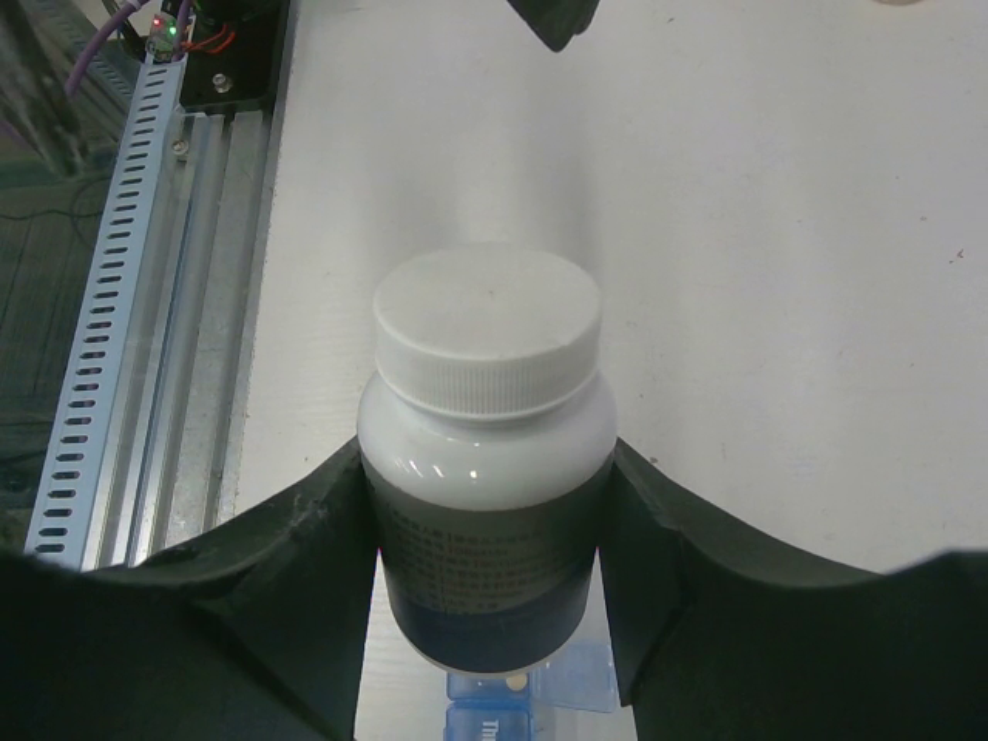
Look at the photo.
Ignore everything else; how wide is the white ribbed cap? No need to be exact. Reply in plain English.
The width of the white ribbed cap is 4 centimetres.
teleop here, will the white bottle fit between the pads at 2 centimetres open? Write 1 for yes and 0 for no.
0
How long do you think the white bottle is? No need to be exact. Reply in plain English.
The true length of the white bottle, not its pixel size, is 9 centimetres.
